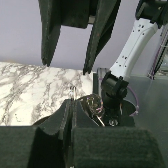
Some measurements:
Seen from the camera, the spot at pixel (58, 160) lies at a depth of 2.5 inches.
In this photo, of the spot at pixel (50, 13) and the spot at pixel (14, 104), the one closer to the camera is the spot at pixel (50, 13).
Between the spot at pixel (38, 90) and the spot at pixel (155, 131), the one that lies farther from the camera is the spot at pixel (38, 90).
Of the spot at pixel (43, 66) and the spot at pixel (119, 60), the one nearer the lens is the spot at pixel (119, 60).
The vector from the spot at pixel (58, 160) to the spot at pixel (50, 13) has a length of 5.3 inches.
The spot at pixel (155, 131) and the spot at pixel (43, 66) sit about 24.8 inches from each other.
